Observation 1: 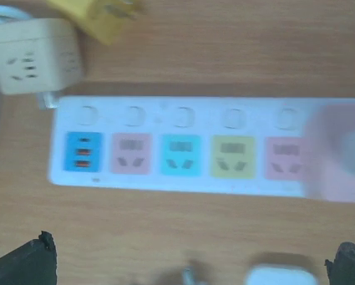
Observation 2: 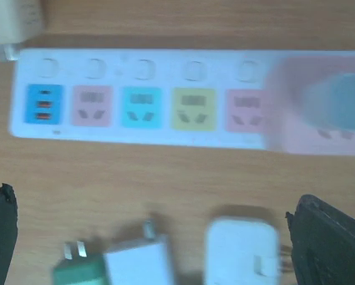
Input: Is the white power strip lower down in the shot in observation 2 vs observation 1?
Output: no
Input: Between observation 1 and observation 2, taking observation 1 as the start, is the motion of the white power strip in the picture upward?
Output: yes
